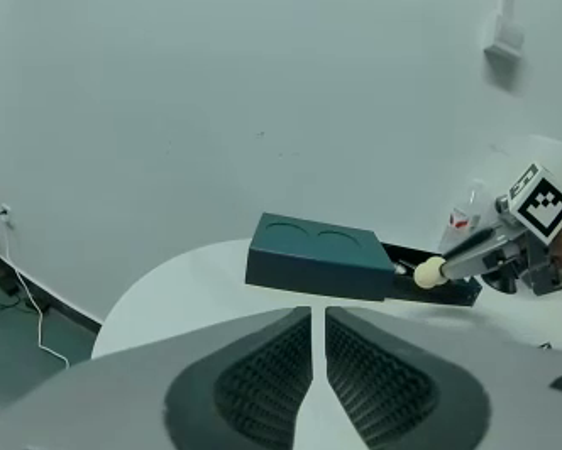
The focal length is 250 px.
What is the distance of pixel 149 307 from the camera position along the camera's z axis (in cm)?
34.5

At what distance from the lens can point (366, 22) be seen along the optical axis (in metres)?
0.437

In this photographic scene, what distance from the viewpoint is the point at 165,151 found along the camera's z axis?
0.653 m

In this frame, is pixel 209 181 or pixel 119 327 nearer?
pixel 119 327

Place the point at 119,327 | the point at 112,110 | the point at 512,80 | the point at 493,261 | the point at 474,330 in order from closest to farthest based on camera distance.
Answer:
the point at 493,261 → the point at 119,327 → the point at 474,330 → the point at 512,80 → the point at 112,110

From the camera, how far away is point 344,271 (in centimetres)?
40.8

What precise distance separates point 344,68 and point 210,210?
0.494 metres

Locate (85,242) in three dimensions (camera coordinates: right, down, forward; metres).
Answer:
(-0.721, 0.084, 0.855)

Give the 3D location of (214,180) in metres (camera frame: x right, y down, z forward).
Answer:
(-0.175, -0.114, 0.654)

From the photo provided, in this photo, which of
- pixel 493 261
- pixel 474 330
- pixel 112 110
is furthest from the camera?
pixel 112 110

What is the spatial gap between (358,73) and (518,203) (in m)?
0.432

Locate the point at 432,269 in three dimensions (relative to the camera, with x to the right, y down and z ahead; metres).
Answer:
(0.215, 0.071, 0.331)

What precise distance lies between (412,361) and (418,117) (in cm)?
58.3

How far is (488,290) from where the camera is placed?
0.478 m

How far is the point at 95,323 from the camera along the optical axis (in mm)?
1036

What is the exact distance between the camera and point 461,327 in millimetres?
372

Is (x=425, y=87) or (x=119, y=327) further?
(x=425, y=87)

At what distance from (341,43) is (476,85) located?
0.339m

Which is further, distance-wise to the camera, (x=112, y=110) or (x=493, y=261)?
(x=112, y=110)

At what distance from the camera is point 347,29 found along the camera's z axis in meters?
0.452

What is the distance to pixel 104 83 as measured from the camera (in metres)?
0.616

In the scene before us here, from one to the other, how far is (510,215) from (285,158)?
473 mm

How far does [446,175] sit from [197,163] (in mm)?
630
